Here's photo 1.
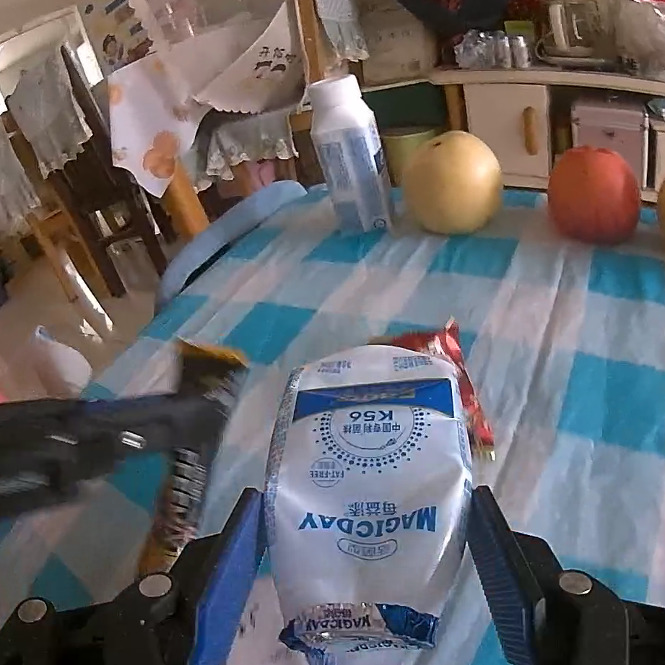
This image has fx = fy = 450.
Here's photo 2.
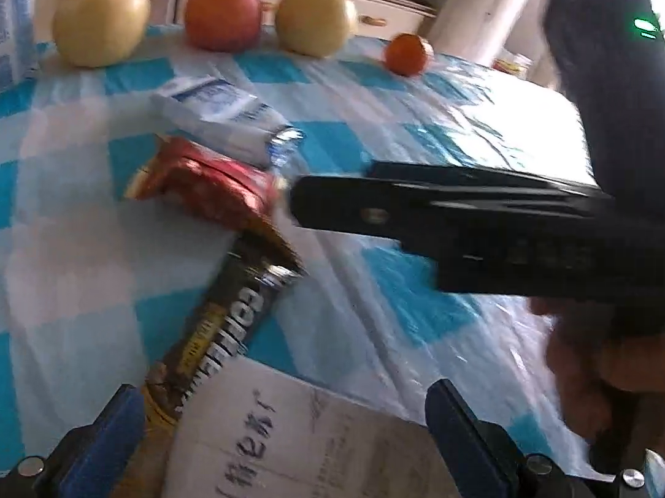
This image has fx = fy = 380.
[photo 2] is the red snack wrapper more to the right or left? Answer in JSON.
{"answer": "left"}
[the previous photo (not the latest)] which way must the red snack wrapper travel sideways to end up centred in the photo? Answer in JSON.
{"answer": "left"}
